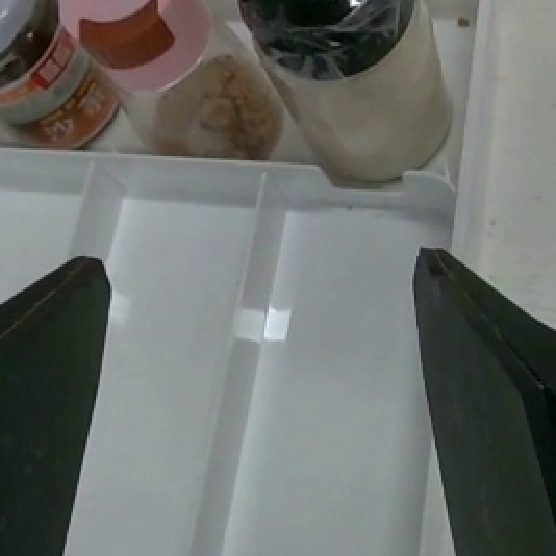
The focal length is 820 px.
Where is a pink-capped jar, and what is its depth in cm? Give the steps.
Position in the image: (196, 96)
Edges: (120, 98), (222, 25)
Apparent span = √((222 − 120)² + (98 − 25)²) = 125 px
Physical span ≈ 4.8 cm
Distance from the camera = focal length × physical span / apparent span = 820 × 4.8 / 125 = 31.5 cm
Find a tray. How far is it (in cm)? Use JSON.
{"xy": [257, 502], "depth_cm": 31.0}
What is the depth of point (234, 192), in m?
0.35
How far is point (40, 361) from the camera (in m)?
0.11
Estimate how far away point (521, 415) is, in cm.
8.2
